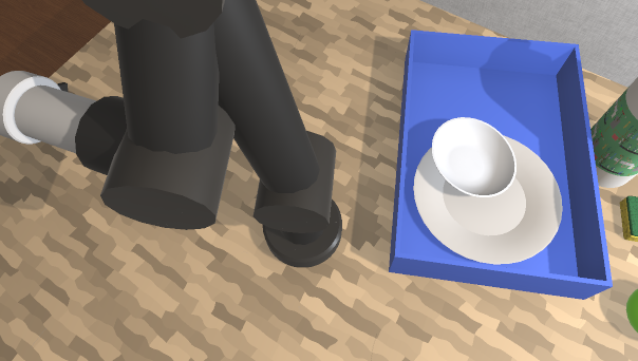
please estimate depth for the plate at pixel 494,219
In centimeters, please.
70.5
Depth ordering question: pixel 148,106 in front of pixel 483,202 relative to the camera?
Yep
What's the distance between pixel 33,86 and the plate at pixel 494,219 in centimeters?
59.9
